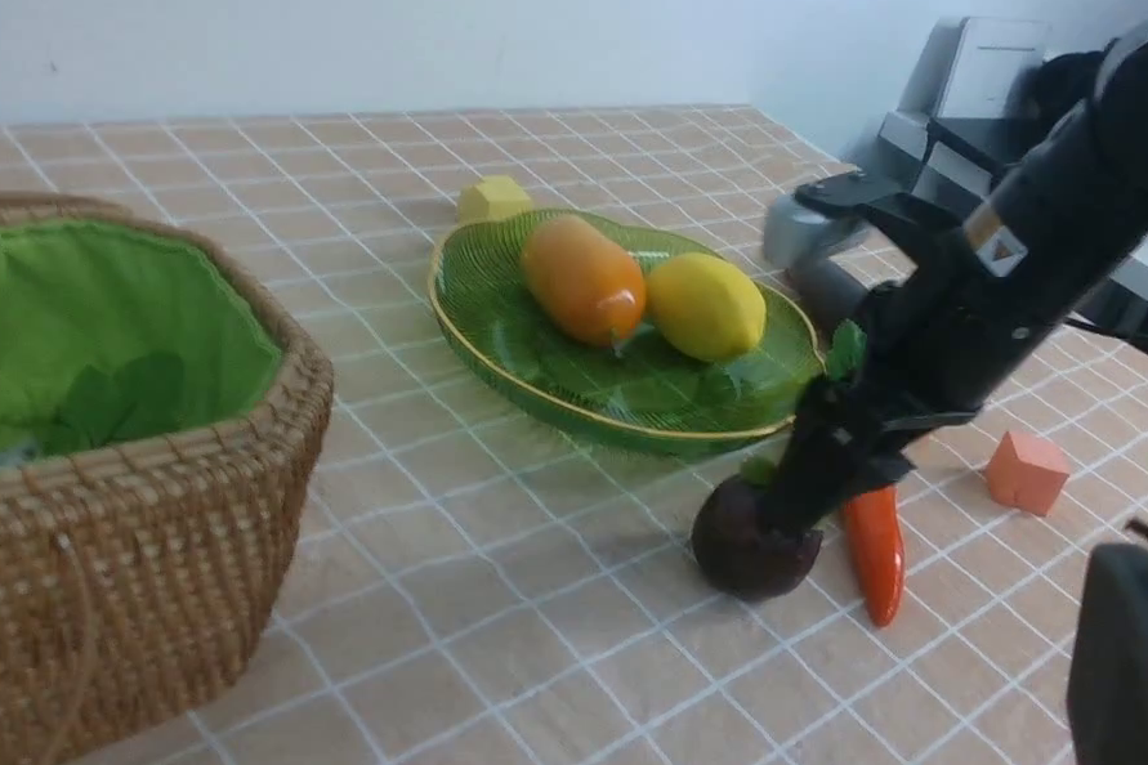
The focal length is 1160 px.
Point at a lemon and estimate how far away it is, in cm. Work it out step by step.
Pixel: (706, 304)
Opposite edges: (646, 308), (767, 308)
Span in the image = 767 - 646 = 121 px
True span: about 7.5 cm
Depth = focal length * true span / span in the image = 1160 * 7.5 / 121 = 71.9 cm
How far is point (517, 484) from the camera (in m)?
0.622
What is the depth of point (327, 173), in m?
0.853
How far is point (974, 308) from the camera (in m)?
0.442
